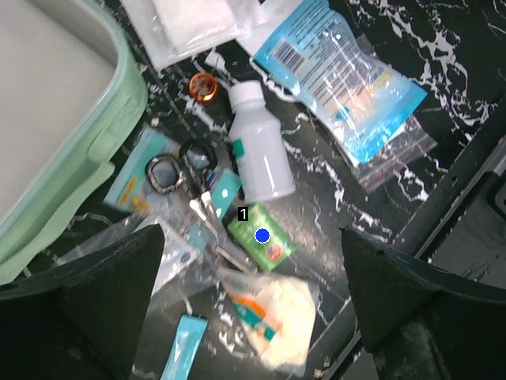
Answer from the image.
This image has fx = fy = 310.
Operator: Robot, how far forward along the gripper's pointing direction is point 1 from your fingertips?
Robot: 70 millimeters
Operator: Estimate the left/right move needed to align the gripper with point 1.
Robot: right: 9 millimeters
